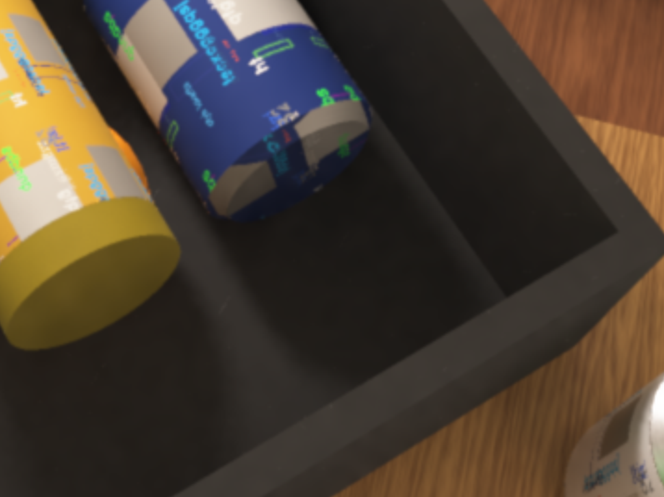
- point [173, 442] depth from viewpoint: 0.475 m
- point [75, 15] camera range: 0.542 m
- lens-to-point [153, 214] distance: 0.367 m
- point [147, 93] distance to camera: 0.474 m
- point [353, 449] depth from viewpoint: 0.382 m
